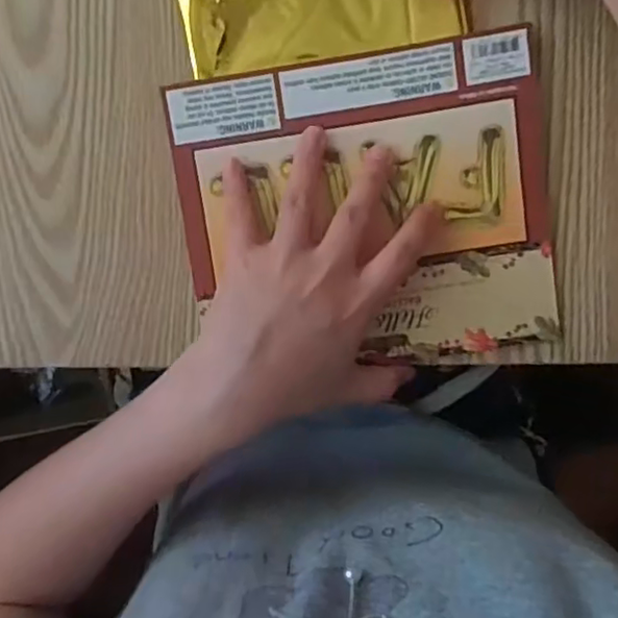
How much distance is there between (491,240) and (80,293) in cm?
22.7

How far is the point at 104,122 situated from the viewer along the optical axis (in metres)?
0.356

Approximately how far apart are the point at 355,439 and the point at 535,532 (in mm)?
146

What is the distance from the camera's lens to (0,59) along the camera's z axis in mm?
353

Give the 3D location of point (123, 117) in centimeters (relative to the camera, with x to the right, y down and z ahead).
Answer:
(-9.9, -10.2, 35.5)

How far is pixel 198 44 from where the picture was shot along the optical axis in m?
0.347

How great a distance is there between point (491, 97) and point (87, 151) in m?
0.215

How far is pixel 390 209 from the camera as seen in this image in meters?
0.357

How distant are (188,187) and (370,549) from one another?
0.681 ft

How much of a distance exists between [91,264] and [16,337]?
6.0 centimetres

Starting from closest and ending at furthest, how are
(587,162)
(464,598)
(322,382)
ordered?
1. (464,598)
2. (322,382)
3. (587,162)

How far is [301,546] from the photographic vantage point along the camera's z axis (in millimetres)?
323

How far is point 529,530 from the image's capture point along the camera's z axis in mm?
302

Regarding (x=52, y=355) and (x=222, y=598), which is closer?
(x=222, y=598)

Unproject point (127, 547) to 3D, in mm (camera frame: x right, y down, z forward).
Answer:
(-111, 146, 402)

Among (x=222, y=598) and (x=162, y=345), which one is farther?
(x=162, y=345)

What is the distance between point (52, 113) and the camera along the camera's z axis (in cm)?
35.6

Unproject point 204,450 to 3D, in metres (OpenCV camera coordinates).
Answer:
(-0.050, 0.068, 0.314)

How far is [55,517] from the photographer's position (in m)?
0.334

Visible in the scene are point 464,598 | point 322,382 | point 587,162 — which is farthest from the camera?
point 587,162

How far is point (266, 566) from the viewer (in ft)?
1.018

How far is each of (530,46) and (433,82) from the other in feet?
0.168

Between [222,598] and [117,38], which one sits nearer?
[222,598]
